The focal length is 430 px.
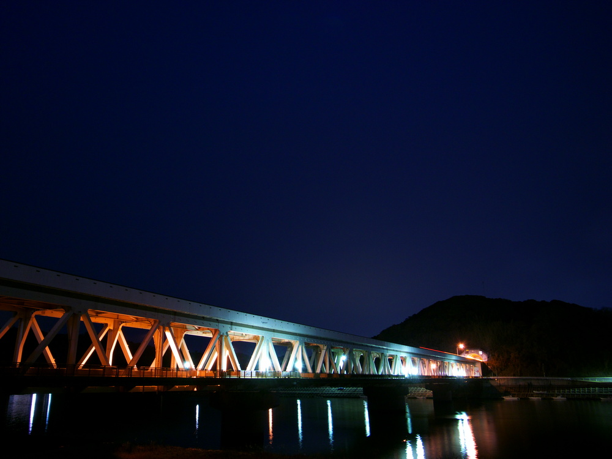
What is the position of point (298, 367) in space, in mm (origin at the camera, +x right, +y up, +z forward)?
(-904, -16314, 50375)

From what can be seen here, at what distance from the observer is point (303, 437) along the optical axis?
1906 inches

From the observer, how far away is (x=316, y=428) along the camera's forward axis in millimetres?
56156

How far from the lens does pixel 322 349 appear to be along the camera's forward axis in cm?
6166

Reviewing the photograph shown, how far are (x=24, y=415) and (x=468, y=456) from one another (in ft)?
217

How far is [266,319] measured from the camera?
154 feet

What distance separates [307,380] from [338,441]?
22.6ft

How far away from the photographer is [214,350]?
41.6 meters

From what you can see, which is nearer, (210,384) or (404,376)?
(210,384)

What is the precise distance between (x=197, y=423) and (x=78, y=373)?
43.1 meters

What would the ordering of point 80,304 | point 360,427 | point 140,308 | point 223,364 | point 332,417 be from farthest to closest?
point 332,417 → point 360,427 → point 223,364 → point 140,308 → point 80,304

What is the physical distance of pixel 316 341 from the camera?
5769cm

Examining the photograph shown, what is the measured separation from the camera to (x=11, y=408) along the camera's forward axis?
255 ft

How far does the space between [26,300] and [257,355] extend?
24.8 meters

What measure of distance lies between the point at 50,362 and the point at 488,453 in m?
36.9

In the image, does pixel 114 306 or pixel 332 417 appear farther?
pixel 332 417

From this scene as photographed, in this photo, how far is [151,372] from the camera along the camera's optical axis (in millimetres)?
30891

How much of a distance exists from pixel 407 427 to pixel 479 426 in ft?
31.6

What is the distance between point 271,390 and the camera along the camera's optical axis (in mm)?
45062

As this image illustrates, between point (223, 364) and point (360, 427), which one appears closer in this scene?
point (223, 364)

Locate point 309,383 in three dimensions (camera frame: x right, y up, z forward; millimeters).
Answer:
(443, -17156, 47500)

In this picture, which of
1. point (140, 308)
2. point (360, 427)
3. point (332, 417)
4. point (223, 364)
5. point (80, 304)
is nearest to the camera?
point (80, 304)

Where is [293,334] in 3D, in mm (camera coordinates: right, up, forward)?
(-1543, -12907, 52406)
